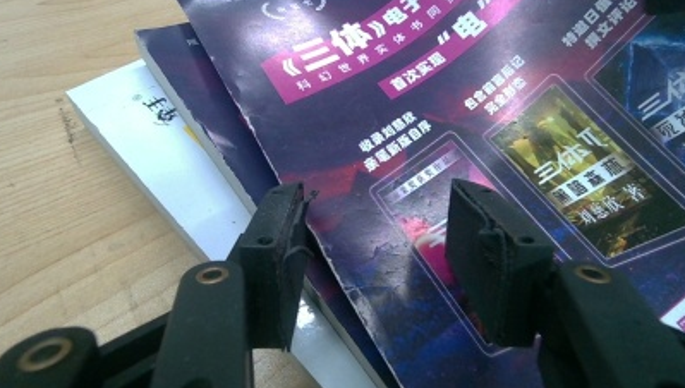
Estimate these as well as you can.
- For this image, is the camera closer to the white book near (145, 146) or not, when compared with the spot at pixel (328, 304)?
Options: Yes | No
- No
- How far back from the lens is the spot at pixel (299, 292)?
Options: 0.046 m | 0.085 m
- 0.085 m
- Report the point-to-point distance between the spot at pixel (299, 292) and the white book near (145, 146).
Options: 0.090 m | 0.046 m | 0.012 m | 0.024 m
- 0.090 m
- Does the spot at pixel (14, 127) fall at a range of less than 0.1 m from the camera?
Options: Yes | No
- No
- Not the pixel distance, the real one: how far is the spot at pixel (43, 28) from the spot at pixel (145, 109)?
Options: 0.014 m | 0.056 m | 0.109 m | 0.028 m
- 0.109 m
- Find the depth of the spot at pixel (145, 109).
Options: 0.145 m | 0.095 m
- 0.145 m
